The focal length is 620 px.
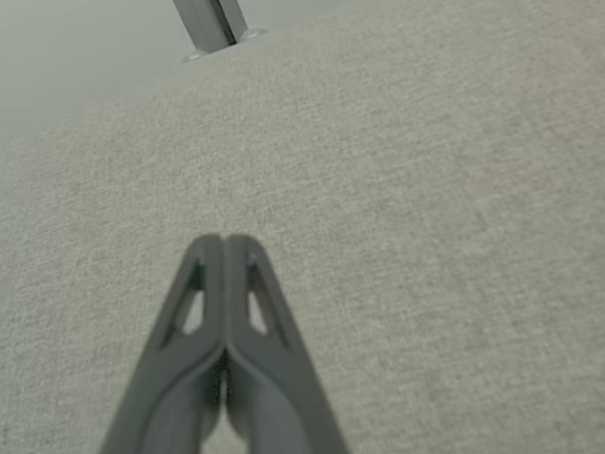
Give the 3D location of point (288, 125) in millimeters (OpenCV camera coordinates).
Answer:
(-7, -46, 277)

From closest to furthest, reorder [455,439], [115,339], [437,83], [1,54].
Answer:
[455,439] < [115,339] < [437,83] < [1,54]

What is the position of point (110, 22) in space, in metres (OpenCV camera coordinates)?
(-0.210, -0.224, 0.654)

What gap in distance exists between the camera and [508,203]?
8.07 inches

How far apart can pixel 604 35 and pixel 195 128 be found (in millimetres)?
180

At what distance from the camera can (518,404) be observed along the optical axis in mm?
158

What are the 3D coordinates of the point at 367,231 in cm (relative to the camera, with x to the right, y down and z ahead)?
(2.1, 0.1, 21.3)

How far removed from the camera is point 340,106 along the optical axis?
10.90 inches

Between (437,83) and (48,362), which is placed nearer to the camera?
(48,362)

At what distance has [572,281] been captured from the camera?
0.585ft

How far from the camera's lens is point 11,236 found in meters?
0.284

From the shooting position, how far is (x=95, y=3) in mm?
639

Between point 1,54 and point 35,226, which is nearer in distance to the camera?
point 35,226

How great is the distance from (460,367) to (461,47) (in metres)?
0.165

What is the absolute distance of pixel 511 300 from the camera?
0.179 metres

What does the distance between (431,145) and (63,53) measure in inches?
22.11

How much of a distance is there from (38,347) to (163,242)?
0.061m

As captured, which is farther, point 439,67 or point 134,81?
point 134,81

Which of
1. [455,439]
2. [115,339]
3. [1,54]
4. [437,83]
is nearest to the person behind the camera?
[455,439]

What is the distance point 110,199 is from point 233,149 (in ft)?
0.204

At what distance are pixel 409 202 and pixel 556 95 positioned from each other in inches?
2.80

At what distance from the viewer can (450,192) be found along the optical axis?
0.215 m

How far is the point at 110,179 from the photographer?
0.295 metres
